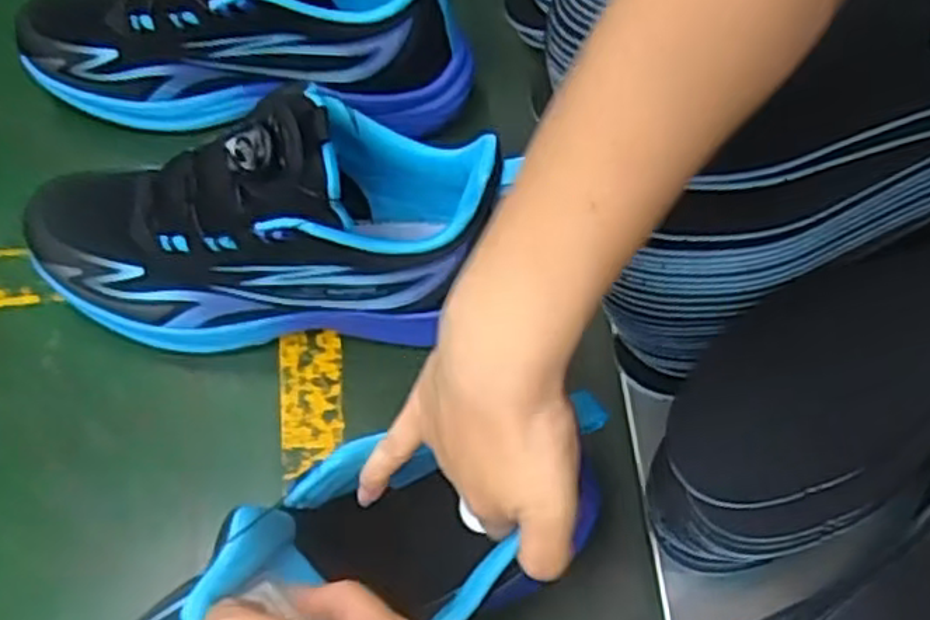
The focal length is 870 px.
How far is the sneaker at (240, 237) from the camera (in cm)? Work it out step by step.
Edge pixels: (23, 215), (498, 203)
Actual size across the view ~ 25.5 cm
Apparent size = sqrt((498 - 23)**2 + (215 - 203)**2) = 475 px
Depth = focal length * actual size / apparent size = 870 * 25.5 / 475 = 46.7 cm
